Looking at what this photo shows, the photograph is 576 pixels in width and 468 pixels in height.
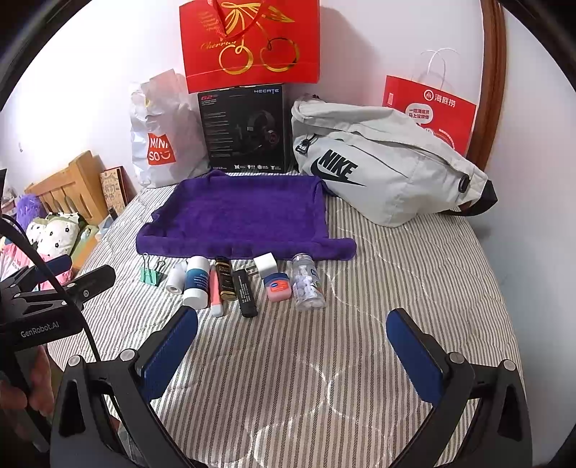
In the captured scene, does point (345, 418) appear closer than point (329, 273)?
Yes

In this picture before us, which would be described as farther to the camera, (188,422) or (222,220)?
(222,220)

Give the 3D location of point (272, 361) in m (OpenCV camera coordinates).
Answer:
(-0.024, 0.141, 0.239)

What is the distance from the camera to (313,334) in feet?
0.87

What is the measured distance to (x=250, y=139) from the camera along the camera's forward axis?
1.616 feet

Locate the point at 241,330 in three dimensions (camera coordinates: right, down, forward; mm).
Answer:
(-67, 111, 268)

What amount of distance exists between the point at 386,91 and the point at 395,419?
0.63 meters

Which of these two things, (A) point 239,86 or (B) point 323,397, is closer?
(B) point 323,397

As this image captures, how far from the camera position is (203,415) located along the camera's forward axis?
18.4 centimetres

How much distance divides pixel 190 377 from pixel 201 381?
0.61 inches

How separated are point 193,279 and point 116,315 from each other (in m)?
0.17

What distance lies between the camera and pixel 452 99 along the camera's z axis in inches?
12.79

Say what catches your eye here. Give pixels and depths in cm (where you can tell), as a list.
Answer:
- purple towel (241,215): 42.7 cm
- black stick (244,293): 29.7 cm
- green binder clip (150,275): 31.3 cm
- white charger plug (265,263): 31.8 cm
- clear pill bottle (306,283)
- white-and-blue bottle (197,279): 28.8 cm

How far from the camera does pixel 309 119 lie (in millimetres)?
405

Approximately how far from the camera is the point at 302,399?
20.6 centimetres

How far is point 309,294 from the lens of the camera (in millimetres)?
275

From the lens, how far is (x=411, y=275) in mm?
324

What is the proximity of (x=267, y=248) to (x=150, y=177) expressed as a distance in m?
0.44
